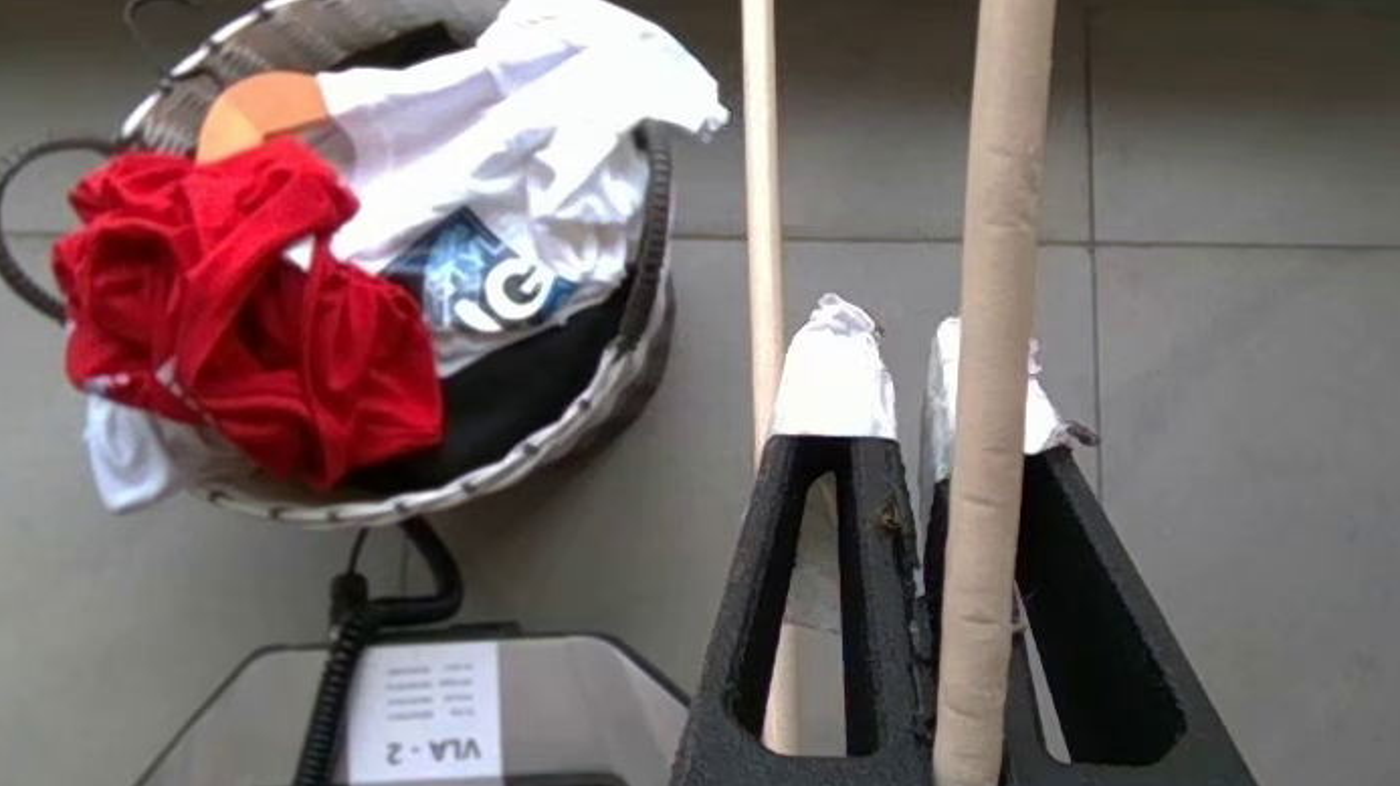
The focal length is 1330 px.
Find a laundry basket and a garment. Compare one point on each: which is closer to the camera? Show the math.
Laundry basket: pixel (302, 37), depth ≈ 85.6 cm
Garment: pixel (239, 302), depth ≈ 71.0 cm
Depths: 71.0 < 85.6
Answer: garment
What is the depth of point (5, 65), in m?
1.158
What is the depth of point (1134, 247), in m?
1.160
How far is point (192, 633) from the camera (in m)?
1.109
